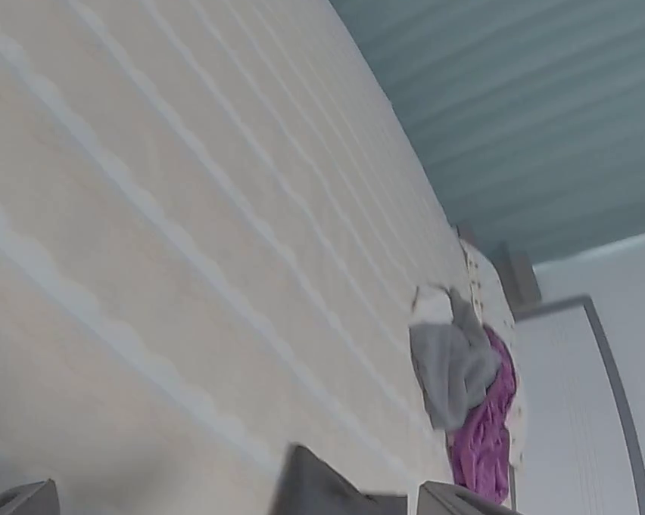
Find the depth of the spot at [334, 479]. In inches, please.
I'd say 10.5 inches.

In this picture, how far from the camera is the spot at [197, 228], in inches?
Looks like 9.5 inches.

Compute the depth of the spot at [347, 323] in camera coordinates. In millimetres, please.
I'd say 394 millimetres.

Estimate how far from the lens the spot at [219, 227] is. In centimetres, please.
It's 26.2 centimetres away.

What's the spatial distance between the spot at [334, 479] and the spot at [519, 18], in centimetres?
That's roughly 159.9 centimetres.

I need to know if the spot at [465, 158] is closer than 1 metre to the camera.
Nope.

